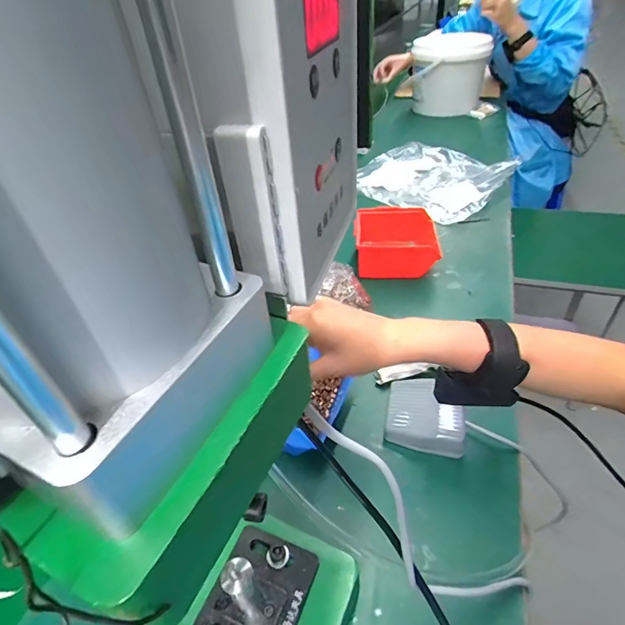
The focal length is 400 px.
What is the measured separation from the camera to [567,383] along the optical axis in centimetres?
32.5

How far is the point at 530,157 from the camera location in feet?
4.742

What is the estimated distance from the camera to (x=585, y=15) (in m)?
1.293

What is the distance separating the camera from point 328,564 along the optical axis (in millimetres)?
311

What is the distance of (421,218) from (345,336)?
1.453ft

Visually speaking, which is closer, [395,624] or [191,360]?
[191,360]

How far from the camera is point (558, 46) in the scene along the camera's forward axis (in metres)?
1.414

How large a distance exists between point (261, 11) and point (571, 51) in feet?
5.547

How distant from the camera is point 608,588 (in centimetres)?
48.7

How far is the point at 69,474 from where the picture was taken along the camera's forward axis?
3.14 inches

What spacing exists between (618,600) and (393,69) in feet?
5.051

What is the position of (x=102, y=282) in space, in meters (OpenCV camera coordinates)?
(-0.040, -0.006, 0.077)

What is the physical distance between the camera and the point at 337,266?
22.36 inches

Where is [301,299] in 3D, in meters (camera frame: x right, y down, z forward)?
(-0.004, -0.005, 0.151)

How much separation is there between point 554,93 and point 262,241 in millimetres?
1662

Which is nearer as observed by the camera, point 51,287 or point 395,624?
point 51,287

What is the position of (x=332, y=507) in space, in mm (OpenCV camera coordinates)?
(19, 187, 387)

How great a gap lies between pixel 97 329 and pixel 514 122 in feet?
5.478

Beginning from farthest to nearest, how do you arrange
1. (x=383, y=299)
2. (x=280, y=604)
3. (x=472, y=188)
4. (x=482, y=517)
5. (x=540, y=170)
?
(x=540, y=170)
(x=472, y=188)
(x=383, y=299)
(x=482, y=517)
(x=280, y=604)

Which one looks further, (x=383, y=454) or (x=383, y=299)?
(x=383, y=299)

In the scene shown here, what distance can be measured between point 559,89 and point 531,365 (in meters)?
1.481

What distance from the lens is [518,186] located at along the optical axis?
161.2 centimetres

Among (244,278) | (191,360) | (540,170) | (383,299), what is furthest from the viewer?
(540,170)
